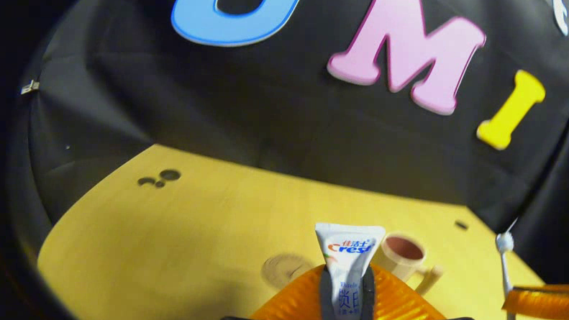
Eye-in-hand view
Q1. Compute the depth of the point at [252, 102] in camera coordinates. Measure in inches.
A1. ~20.2 inches

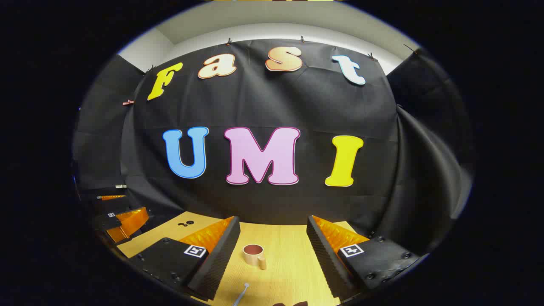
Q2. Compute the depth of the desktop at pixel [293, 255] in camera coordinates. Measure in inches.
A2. ~16.9 inches

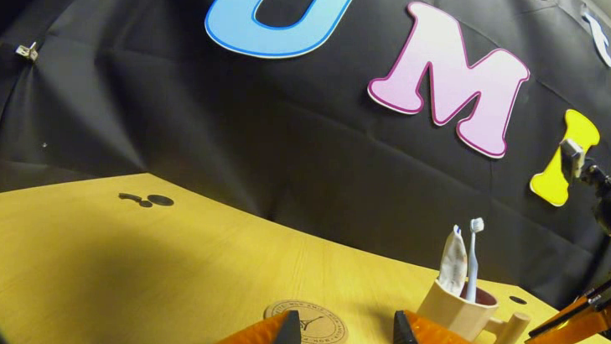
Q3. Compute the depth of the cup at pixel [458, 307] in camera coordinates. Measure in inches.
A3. ~7.6 inches

